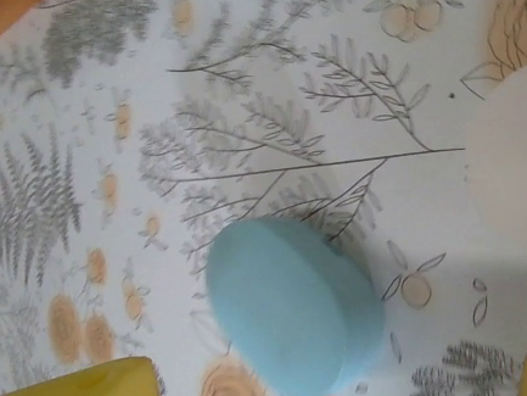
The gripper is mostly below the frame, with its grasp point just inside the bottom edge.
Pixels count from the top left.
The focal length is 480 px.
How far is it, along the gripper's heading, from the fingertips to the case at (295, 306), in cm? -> 3.4 cm
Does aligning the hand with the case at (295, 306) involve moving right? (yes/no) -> No
